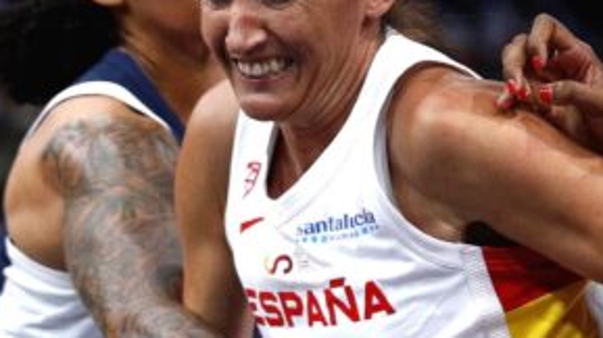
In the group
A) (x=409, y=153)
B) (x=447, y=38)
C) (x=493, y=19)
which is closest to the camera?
(x=409, y=153)

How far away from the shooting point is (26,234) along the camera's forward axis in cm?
444

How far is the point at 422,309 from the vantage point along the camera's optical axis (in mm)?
3281

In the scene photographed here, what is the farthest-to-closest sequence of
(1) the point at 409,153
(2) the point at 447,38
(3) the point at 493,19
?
1. (3) the point at 493,19
2. (2) the point at 447,38
3. (1) the point at 409,153

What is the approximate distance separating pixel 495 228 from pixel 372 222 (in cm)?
22

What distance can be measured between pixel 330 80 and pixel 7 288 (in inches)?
56.0

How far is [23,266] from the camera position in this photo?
14.7ft

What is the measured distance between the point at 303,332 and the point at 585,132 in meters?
0.61

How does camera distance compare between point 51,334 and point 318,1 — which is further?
point 51,334

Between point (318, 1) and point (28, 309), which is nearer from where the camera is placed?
point (318, 1)

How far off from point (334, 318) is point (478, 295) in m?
0.26

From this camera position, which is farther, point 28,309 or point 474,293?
point 28,309

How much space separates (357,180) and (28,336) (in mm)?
1421

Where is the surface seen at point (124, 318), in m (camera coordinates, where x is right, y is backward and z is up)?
(-0.36, -3.89, -0.30)

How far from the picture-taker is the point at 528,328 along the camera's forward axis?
10.8 feet

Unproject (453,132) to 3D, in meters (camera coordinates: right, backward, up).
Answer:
(0.25, -3.16, 0.06)

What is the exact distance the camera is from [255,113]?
11.1 ft

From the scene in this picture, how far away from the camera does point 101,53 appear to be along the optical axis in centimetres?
499

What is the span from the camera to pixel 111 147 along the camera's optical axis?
424 cm

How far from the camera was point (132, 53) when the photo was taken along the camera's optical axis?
4781 mm

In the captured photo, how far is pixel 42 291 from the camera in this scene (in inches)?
175

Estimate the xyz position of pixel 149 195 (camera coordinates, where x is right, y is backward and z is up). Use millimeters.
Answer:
(-330, -4170, -56)

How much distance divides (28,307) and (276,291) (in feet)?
3.91
